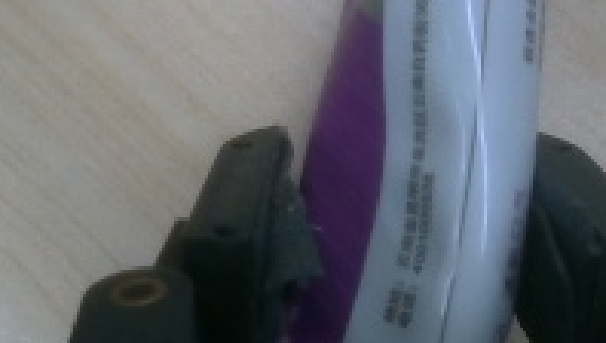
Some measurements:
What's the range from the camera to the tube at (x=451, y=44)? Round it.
Looks like 7 cm.

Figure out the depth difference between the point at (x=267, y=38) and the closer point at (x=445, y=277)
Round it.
The gap is 4 cm.

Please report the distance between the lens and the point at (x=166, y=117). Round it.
I'd say 11 cm.

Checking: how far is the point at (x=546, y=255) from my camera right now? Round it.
7 cm or so.

